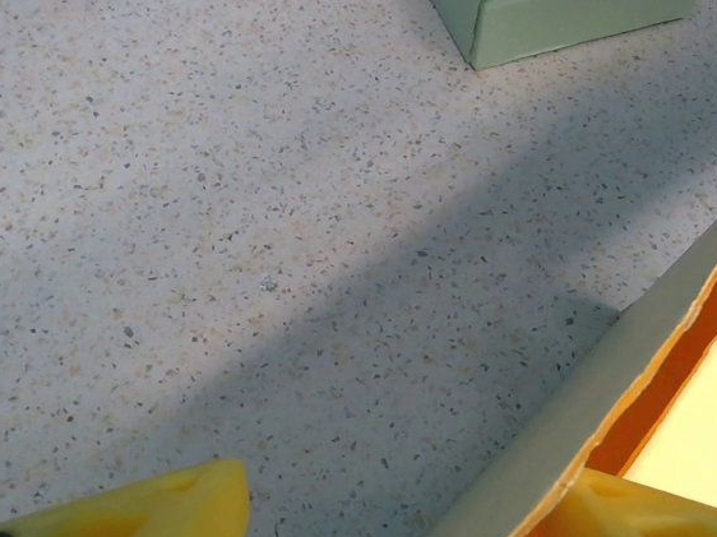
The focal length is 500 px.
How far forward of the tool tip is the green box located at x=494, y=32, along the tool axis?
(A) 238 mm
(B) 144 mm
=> A
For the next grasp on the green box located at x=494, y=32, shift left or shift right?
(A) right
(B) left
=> A
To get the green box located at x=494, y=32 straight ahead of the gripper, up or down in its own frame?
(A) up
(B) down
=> A
